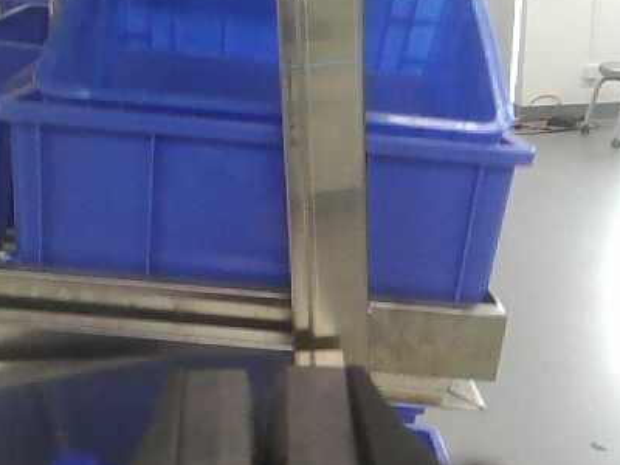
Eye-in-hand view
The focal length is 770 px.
Q: whats closer to the camera the point at (x=606, y=273) or the point at (x=307, y=388)
A: the point at (x=307, y=388)
Q: What distance is the point at (x=161, y=30) from the camera at? No need to be exact. Don't use digits.
A: ninety-two centimetres
Q: Q: distance between the point at (x=307, y=388) and the point at (x=495, y=343)? No need to be exact. Don't use digits.
A: sixty-two centimetres
